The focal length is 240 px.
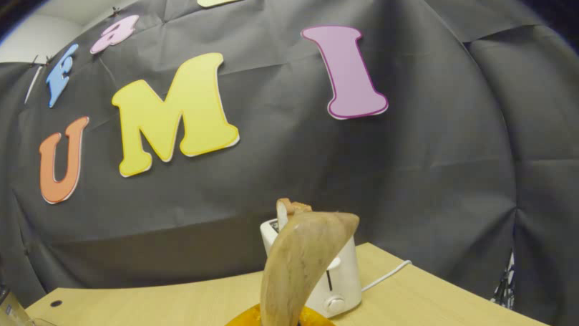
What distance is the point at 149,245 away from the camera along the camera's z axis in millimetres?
509

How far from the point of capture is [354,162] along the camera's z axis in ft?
1.82

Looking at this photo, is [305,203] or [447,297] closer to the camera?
[447,297]

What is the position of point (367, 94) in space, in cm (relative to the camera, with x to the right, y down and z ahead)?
(19.2, -20.4, 54.9)

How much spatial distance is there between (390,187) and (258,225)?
1.143 feet

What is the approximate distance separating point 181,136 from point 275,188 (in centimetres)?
27.4

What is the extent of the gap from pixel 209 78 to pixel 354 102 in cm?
36.6

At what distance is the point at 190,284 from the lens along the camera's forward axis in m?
0.49

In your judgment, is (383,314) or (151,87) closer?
(383,314)

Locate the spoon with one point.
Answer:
[295,274]

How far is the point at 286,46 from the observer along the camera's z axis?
1.873 feet

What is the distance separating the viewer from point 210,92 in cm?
55.2

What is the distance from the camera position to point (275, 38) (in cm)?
57.8

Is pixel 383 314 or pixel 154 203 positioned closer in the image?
pixel 383 314

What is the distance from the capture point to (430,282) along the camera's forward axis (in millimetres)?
336

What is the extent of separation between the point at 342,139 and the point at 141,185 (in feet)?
1.71

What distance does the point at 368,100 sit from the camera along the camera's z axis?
54.8 centimetres

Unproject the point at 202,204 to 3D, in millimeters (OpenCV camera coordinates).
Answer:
(-207, 105, 526)
